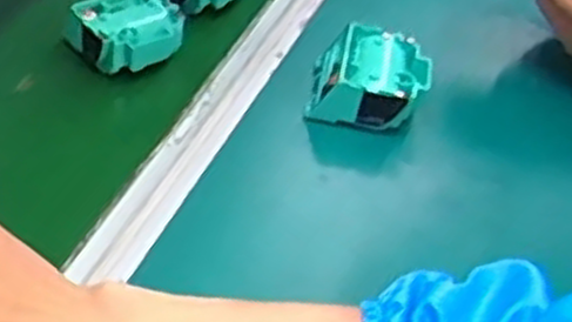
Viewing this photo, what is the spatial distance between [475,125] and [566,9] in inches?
4.20

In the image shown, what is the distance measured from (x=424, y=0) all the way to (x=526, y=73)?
0.141m

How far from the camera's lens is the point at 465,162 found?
2.216ft

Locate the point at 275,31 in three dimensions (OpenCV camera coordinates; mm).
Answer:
(-10, -107, 766)

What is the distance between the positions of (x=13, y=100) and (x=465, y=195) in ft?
1.117

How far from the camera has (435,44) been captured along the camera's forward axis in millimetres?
830

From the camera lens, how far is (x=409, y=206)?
2.240ft

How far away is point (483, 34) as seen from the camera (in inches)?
32.45

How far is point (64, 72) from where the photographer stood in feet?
2.274

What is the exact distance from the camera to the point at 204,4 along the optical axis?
75.2 cm

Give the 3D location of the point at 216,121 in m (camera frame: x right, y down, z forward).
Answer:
(-0.051, -0.029, 0.668)

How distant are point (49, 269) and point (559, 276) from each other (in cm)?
39.7

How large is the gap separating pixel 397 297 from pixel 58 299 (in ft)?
0.570

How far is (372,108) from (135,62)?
17.9cm

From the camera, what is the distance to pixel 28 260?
1.555 ft

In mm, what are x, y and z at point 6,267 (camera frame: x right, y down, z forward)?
(-144, 55, 457)

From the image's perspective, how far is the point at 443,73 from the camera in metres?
0.822

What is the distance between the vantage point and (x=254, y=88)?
70.4cm
